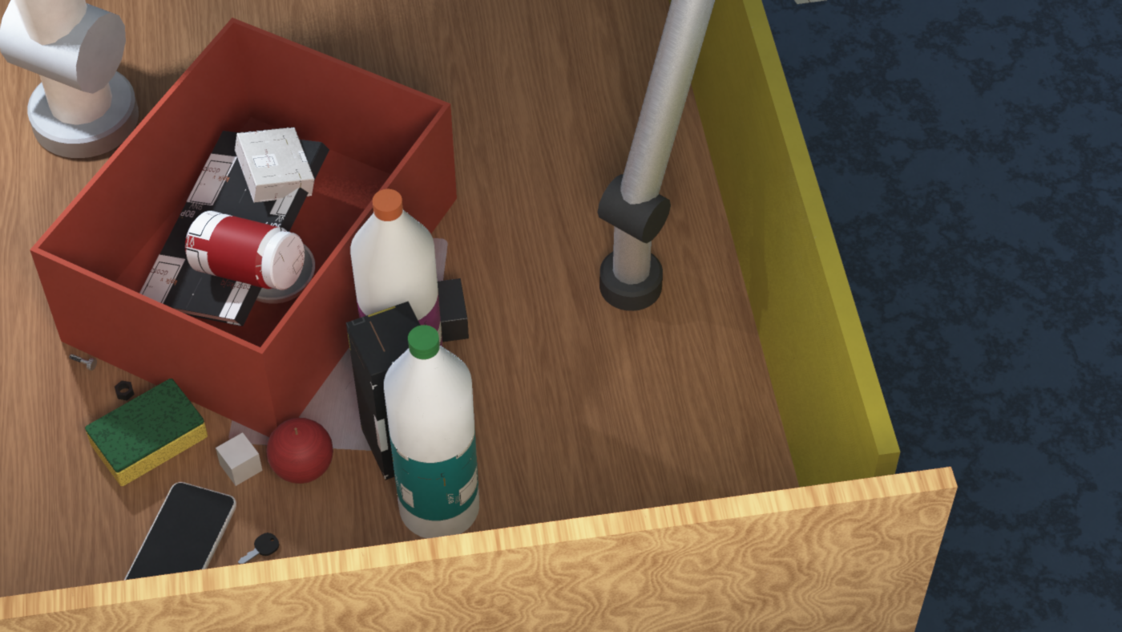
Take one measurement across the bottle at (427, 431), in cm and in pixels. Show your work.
True size: about 8.5 cm
Opposite edges: (390, 436), (474, 425)
Size in the image = sqrt((474 - 390)^2 + (436 - 425)^2) = 85 px
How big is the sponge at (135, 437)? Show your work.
True size: about 11.6 cm
Opposite edges: (100, 458), (192, 404)
Size in the image = sqrt((192 - 100)^2 + (458 - 404)^2) = 107 px
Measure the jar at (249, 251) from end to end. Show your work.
True size: about 13.3 cm
Opposite edges: (187, 236), (302, 265)
Size in the image = sqrt((302 - 187)^2 + (265 - 236)^2) = 119 px
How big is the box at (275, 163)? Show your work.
True size: about 7.4 cm
Opposite edges: (242, 168), (306, 160)
Size in the image = sqrt((306 - 242)^2 + (168 - 160)^2) = 64 px
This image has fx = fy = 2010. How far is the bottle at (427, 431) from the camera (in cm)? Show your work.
Depth = focal length * true size / size in the image = 2010 * 8.5 / 85 = 201.0 cm
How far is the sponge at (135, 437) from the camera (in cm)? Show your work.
Depth = focal length * true size / size in the image = 2010 * 11.6 / 107 = 217.9 cm
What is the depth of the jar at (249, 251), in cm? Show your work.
Depth = focal length * true size / size in the image = 2010 * 13.3 / 119 = 224.6 cm
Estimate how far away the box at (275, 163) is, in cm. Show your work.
Depth = focal length * true size / size in the image = 2010 * 7.4 / 64 = 232.4 cm
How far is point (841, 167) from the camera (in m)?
3.643
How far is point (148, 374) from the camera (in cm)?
227.7
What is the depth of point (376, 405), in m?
2.095
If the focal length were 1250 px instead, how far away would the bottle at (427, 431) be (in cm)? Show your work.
Depth = focal length * true size / size in the image = 1250 * 8.5 / 85 = 125.0 cm
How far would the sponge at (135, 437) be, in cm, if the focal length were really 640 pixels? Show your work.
Depth = focal length * true size / size in the image = 640 * 11.6 / 107 = 69.4 cm
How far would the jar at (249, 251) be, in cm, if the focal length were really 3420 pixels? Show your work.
Depth = focal length * true size / size in the image = 3420 * 13.3 / 119 = 382.2 cm
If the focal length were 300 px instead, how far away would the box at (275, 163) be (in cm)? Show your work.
Depth = focal length * true size / size in the image = 300 * 7.4 / 64 = 34.7 cm
